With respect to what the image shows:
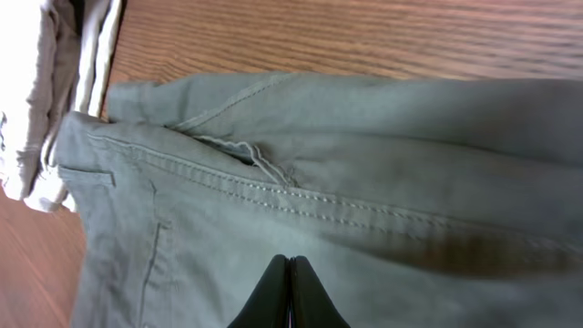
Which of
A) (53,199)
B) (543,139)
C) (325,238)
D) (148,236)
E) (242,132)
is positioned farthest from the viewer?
(53,199)

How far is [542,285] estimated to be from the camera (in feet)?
0.306

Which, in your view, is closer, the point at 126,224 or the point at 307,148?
the point at 307,148

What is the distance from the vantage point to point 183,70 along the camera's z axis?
21.8 centimetres

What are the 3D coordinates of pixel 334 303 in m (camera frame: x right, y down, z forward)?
(0.020, 0.063, 0.131)

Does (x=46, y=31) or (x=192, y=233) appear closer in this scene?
(x=192, y=233)

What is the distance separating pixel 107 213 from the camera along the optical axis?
22.2 centimetres

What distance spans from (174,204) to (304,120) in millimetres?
100

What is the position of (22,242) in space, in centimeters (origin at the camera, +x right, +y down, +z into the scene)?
(-37.9, 11.4, 41.6)

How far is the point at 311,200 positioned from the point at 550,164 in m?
0.081

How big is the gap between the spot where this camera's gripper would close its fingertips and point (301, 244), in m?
0.045

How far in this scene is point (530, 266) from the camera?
0.094 m

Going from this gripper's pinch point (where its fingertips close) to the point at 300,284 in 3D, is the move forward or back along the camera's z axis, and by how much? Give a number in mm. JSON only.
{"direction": "back", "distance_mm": 24}

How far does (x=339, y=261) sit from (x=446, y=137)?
67 millimetres

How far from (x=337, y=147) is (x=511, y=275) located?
0.247 feet

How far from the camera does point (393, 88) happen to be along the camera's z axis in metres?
0.116

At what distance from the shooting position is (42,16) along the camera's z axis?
0.258 meters

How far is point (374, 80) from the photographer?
12.4 cm

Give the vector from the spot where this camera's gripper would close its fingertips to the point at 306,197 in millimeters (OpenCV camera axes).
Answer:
(7, -21, 26)

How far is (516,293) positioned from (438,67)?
0.088m

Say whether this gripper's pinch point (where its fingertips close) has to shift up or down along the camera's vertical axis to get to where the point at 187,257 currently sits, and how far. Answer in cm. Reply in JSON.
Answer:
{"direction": "down", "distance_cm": 2.1}

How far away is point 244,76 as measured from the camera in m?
0.162

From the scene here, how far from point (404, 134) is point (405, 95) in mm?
15

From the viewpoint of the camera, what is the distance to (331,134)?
5.18 inches

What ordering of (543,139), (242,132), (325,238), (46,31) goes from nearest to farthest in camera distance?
(543,139) → (325,238) → (242,132) → (46,31)

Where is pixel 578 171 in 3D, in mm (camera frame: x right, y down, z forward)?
(90, 3, 91)

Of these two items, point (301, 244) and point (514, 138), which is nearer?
point (514, 138)
